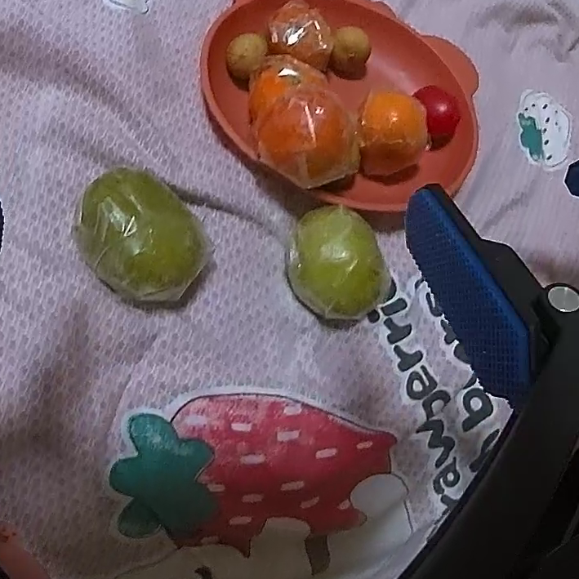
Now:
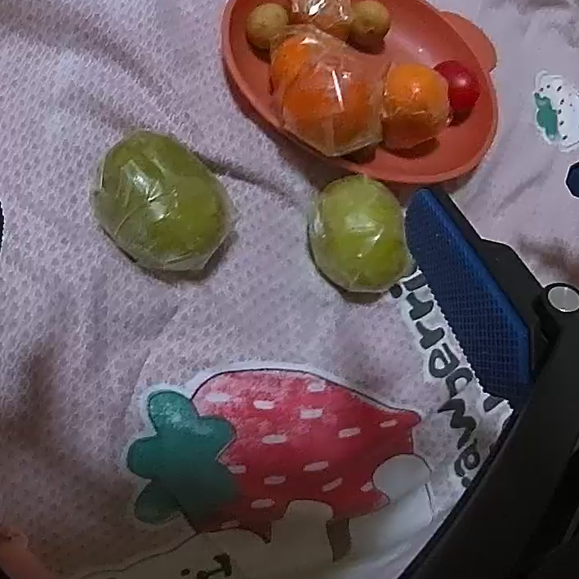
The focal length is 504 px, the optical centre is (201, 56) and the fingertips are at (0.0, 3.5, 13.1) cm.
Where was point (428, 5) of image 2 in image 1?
[409, 29]
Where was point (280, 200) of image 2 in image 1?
[258, 230]
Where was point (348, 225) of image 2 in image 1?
[323, 255]
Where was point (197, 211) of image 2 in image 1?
[171, 246]
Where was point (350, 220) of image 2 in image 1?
[325, 250]
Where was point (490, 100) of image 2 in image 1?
[471, 123]
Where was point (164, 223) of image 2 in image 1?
[140, 258]
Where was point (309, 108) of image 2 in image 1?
[282, 143]
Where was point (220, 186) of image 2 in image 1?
[196, 220]
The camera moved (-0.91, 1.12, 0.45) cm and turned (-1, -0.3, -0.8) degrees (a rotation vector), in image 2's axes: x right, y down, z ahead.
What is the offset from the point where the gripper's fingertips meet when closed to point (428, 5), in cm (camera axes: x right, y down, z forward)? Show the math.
In image 1: (409, 29)
Lens distortion: too large to triangulate
Depth: about 28.4 cm
Right of the camera: about 13.8 cm
Down from the camera: about -3.1 cm
Offset = (right, down, depth) - fingertips = (13.8, -3.1, 28.4) - (0.0, 3.5, 13.1) = (13.8, -6.6, 15.3) cm
Between the fingers? no
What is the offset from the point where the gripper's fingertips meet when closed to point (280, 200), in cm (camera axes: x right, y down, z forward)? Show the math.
In image 1: (258, 230)
Lens distortion: small
Corrected for the turn = (258, 230) rotated by (1, 0.3, 0.8) degrees = (258, 221)
Parallax in x = 258 - 280 = -22 px
Pixels from centre = 258 - 201 = 57 px
Depth = (focal length * move right - pixels from centre * move ahead) / parallax = (504 * (-0.91) - 57 * 0.45) / (-22) = (-458.64 - 25.65) / (-22) = -484.29 / (-22) = 22.0 cm
Right of the camera: about 3.6 cm
Down from the camera: about 6.5 cm
Offset = (right, down, depth) - fingertips = (3.6, 6.5, 22.0) - (0.0, 3.5, 13.1) = (3.6, 3.0, 8.9) cm
Between the fingers? no
